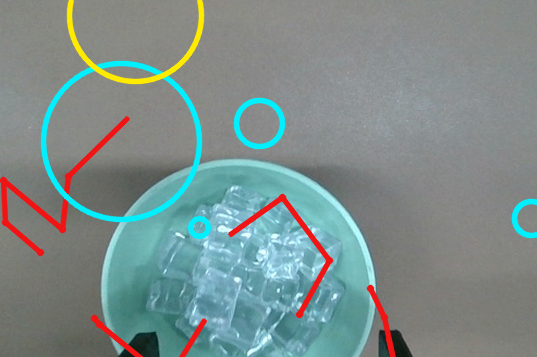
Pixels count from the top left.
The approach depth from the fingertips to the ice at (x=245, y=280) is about 0.07 meters.
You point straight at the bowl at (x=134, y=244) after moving 0.07 meters left and 0.03 meters up.
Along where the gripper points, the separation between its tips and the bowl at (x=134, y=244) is 0.06 meters.
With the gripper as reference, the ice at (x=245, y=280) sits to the left.
